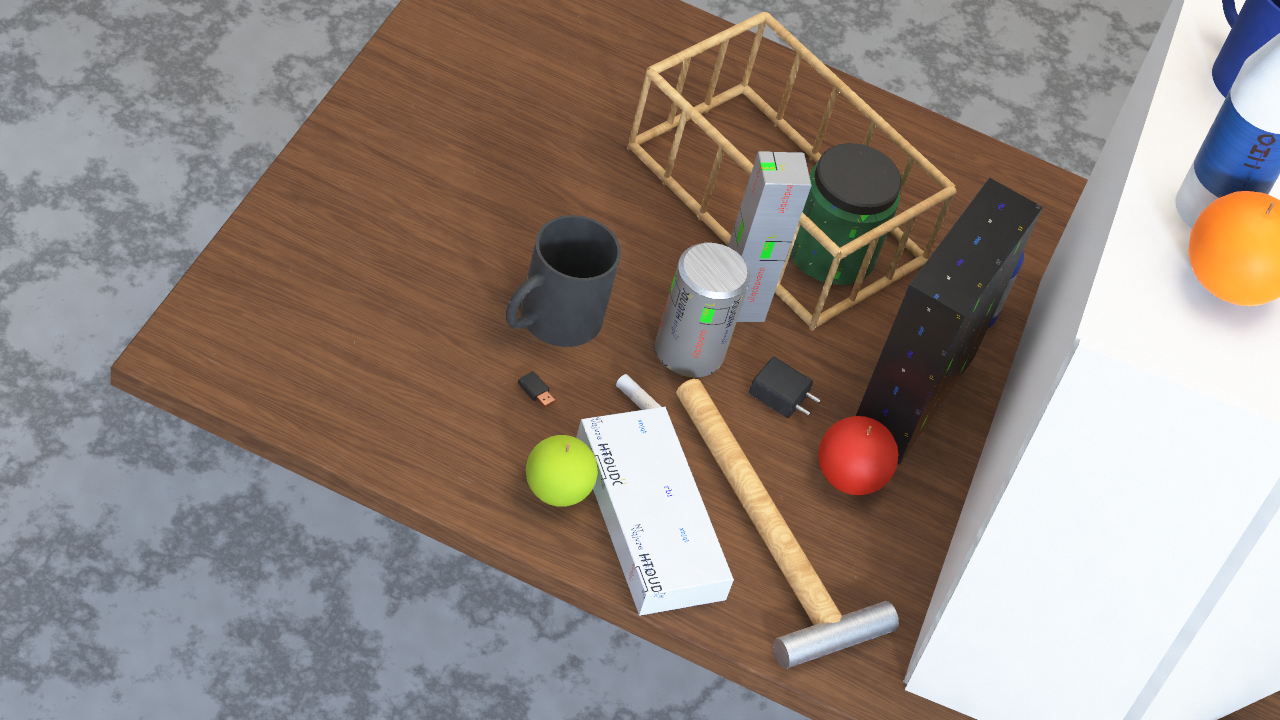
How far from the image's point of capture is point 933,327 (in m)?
2.138

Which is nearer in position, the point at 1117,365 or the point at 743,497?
the point at 1117,365

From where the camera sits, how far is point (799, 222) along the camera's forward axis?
2.295 m

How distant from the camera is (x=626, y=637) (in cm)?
284.2

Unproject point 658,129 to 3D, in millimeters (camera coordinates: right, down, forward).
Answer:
(18, -229, 2472)

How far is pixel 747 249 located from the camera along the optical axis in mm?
2264

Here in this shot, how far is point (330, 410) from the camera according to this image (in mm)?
2197

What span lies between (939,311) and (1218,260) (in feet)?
1.270

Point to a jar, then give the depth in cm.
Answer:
[846, 208], 231.6 cm

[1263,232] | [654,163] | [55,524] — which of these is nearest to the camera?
[1263,232]

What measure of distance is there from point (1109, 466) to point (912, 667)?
345 mm

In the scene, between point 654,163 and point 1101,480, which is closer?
point 1101,480

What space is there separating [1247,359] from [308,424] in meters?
0.831

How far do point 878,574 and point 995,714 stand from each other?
0.554 feet

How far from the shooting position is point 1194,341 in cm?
178.4

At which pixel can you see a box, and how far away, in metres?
(655, 512), 2.150 metres

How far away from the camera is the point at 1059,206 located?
252.2cm

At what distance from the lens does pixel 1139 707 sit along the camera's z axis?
2.034m

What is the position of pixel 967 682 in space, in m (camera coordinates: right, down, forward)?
(0.274, 0.270, 2.085)
